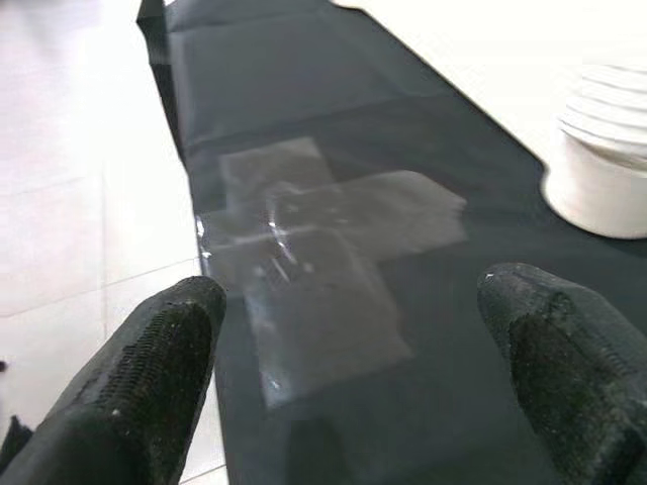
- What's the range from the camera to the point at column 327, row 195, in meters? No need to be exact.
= 0.26
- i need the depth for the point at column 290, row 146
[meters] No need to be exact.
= 0.30
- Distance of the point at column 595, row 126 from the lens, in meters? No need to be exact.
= 0.19
